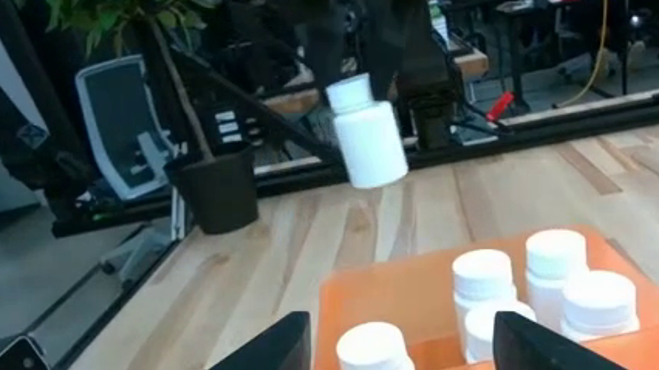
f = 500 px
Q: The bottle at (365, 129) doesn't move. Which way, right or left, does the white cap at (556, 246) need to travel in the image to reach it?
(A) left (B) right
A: A
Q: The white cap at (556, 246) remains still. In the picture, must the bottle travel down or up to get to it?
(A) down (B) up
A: A
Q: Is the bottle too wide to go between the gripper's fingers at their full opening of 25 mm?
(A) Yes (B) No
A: A
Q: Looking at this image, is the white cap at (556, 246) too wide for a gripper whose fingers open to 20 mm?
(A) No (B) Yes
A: B
